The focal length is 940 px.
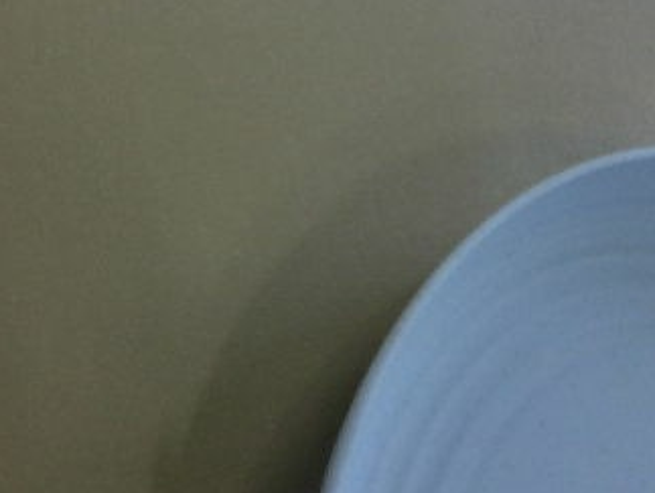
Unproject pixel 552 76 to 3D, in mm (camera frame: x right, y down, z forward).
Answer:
(60, -45, 252)

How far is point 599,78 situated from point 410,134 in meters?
0.07

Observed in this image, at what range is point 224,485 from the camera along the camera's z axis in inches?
7.67

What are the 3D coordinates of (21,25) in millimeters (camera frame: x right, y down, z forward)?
(-64, -46, 190)

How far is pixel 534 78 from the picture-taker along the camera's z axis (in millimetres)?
249

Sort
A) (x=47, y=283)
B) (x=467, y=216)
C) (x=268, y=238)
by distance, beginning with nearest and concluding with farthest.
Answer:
(x=47, y=283) → (x=268, y=238) → (x=467, y=216)

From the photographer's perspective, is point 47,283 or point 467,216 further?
point 467,216

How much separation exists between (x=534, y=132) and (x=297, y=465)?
0.10 meters

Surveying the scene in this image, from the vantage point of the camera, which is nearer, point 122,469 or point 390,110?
point 122,469

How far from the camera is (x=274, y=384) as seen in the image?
0.666 ft

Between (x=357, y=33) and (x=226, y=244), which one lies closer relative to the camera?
(x=226, y=244)

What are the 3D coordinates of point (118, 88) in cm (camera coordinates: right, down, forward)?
(-4.5, -3.4, 19.7)

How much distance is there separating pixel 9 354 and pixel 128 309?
0.03 metres

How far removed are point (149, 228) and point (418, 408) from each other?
0.07m

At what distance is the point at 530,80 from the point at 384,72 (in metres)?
0.04

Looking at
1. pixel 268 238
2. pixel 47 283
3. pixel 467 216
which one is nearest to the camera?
pixel 47 283

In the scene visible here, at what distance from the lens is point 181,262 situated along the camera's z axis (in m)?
0.20

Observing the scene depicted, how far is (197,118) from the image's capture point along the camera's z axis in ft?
0.67

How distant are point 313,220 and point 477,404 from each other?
0.180 feet

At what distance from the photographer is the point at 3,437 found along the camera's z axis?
0.18m

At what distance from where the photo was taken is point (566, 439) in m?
0.23

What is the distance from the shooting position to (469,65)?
240 mm

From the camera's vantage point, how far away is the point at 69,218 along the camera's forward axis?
18.9cm
